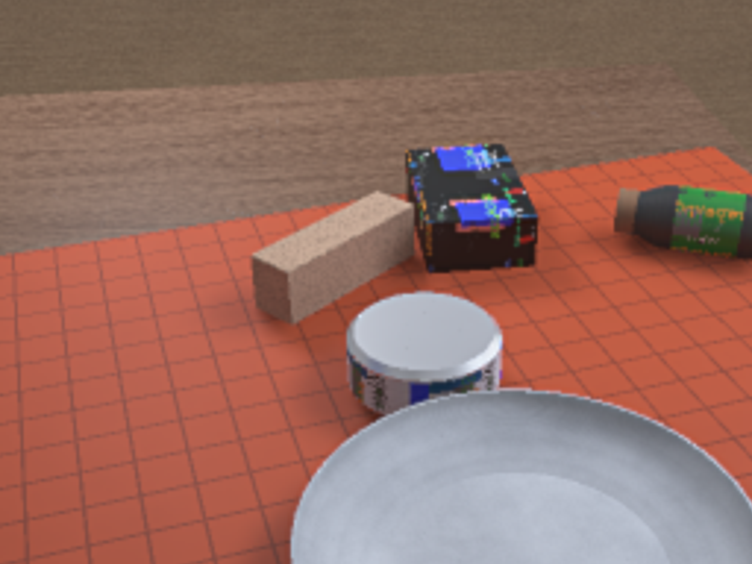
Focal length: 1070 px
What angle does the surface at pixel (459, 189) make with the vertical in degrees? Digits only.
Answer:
90
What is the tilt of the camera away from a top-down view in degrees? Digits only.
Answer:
59
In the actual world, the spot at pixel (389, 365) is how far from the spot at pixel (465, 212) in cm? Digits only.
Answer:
17.1
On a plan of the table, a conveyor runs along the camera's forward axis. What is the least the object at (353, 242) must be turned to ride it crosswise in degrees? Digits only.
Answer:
48
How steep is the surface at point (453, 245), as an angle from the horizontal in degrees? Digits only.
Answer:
90
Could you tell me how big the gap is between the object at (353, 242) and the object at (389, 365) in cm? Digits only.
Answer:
5.5
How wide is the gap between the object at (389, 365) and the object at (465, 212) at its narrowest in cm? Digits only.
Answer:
7.6
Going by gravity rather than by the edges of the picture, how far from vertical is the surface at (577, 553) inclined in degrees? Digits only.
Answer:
90
